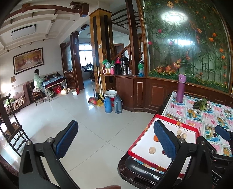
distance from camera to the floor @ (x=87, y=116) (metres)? 1.778
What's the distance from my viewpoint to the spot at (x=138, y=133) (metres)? 1.257
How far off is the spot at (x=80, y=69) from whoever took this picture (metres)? 3.350
